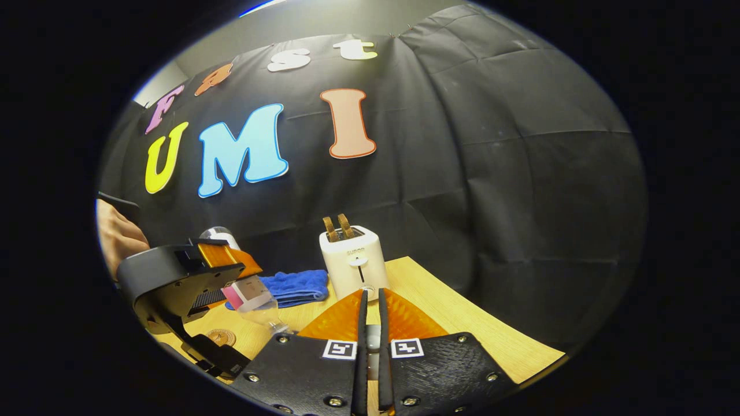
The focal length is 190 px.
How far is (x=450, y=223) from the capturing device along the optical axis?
0.544m

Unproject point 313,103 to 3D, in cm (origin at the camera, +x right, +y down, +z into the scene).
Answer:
(-19.8, -43.6, 51.4)

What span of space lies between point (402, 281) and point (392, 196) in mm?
312

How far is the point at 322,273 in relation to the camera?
51.5cm

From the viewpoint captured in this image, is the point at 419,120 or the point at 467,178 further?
the point at 419,120

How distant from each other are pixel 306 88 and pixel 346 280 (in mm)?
723

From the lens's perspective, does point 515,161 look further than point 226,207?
No

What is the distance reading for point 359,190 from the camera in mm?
581

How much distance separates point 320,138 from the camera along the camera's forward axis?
0.530 meters

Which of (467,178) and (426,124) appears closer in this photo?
(467,178)

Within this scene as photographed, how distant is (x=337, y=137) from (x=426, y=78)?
478 mm

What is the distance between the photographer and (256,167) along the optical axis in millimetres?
468

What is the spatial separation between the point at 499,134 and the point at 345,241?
0.509 m

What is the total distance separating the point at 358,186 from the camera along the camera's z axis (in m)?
0.578

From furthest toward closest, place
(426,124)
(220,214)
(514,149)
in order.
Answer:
(426,124), (220,214), (514,149)

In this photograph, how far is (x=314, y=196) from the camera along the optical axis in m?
0.537

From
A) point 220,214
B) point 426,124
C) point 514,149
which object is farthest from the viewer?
point 426,124

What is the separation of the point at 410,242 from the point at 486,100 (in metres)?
0.593

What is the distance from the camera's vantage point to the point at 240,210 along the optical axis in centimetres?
46.3

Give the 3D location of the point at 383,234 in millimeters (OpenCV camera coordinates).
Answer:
(41, 81, 605)

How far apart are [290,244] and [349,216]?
0.209 m

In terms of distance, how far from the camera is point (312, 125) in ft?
1.701

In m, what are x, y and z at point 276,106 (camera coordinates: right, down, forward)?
(-0.324, -0.417, 0.475)
